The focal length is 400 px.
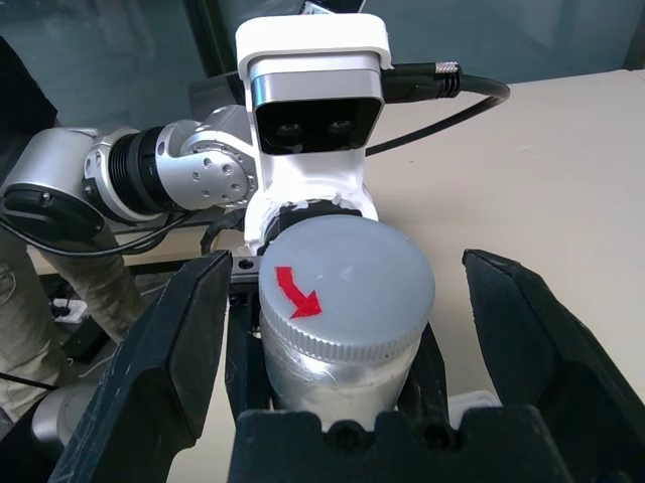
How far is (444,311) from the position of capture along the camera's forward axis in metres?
0.329

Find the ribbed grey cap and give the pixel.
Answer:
[345,287]

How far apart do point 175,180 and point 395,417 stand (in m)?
0.208

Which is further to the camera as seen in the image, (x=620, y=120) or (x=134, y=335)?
(x=620, y=120)

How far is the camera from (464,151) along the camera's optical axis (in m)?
0.525

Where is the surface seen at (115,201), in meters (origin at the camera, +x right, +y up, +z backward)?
(-0.128, 0.025, -0.253)

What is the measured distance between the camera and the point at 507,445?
5.8 centimetres

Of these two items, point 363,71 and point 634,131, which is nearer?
point 363,71

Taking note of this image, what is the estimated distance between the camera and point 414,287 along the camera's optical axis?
0.345 ft

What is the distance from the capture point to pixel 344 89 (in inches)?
5.22

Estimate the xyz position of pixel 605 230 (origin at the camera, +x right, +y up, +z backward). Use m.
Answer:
(0.275, 0.010, -0.369)

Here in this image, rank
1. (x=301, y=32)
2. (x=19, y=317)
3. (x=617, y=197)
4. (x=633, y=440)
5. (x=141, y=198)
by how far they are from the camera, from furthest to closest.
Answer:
(x=19, y=317)
(x=617, y=197)
(x=141, y=198)
(x=301, y=32)
(x=633, y=440)

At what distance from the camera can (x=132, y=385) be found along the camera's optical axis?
7.2cm

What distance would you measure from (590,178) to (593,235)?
4.14 inches

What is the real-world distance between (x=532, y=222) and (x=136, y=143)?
0.364 metres

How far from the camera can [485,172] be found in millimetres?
477

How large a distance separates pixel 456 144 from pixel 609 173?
181 mm

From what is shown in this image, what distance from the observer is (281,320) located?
0.099m
